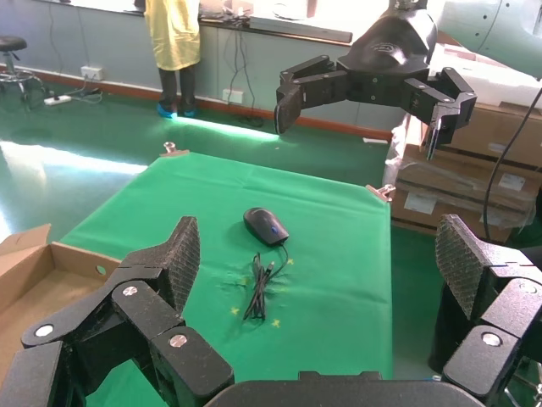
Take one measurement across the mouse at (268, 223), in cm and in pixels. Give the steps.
Real size ≈ 6.1 cm
Endpoints: (255, 237), (276, 216)
Size in the image = √((276 - 255)² + (237 - 216)²) = 30 px
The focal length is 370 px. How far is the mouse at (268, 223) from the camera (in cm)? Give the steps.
Distance = focal length × real size / size in the image = 370 × 6.1 / 30 = 75.2 cm
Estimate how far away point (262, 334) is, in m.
0.53
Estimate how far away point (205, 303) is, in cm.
56.7
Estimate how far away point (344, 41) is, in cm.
284.8
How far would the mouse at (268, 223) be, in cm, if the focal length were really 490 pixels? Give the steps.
Distance = focal length × real size / size in the image = 490 × 6.1 / 30 = 99.6 cm
